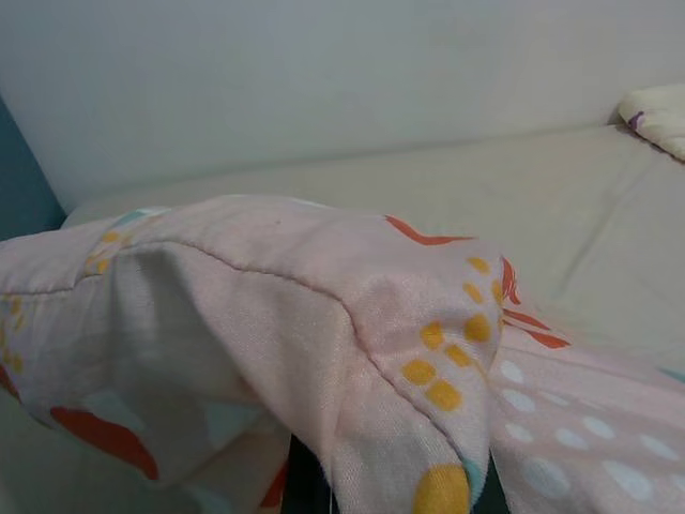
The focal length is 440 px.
From the lens, the point at column 278, row 216 is about 4.3 in away.
The range from the camera to the point at column 367, row 322 is 2.8 in.
From the lens, the point at column 420, row 364 is about 2.8 in away.
Taking depth into account, the point at column 119, row 287 and the point at column 583, row 479 are 4.4 in apart.
